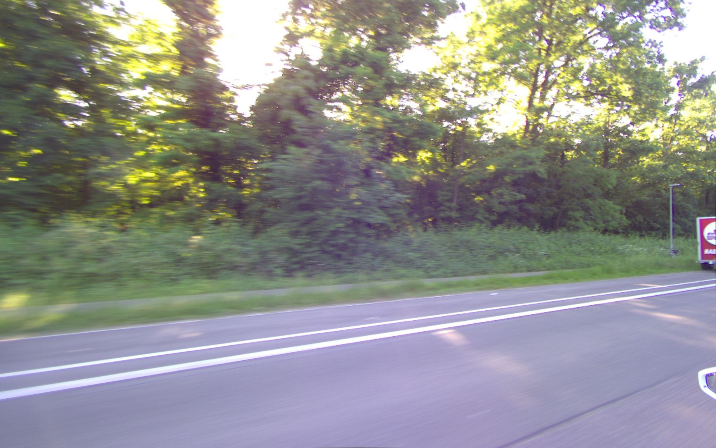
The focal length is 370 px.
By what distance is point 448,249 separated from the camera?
17171 mm

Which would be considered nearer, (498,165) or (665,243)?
(498,165)

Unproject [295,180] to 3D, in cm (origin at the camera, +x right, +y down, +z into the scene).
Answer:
(-228, -155, 1283)

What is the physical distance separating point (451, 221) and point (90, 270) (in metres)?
17.9

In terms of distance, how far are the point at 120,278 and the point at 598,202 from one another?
30995mm

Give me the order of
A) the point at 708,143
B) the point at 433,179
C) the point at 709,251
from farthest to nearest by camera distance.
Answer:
the point at 708,143, the point at 433,179, the point at 709,251

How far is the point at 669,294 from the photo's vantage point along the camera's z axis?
30.4 feet

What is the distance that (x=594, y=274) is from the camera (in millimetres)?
14236

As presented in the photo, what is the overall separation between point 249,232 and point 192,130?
4.27m

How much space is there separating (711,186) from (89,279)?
53.0 meters

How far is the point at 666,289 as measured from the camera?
10.0 m

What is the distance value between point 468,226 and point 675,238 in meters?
25.1

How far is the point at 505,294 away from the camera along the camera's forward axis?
9248 mm

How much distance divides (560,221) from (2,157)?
110 feet

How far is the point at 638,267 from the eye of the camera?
664 inches

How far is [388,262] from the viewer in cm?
1446

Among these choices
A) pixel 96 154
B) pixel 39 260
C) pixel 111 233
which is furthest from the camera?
pixel 96 154

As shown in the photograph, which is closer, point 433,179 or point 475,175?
point 475,175

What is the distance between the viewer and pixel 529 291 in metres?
9.75

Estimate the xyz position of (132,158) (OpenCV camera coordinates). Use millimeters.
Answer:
(-9549, -2737, 15397)

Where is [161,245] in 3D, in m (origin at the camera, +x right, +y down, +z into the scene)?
(-6.18, 0.56, 11.41)

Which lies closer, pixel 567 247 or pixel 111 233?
pixel 111 233

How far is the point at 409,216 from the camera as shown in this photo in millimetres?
20387
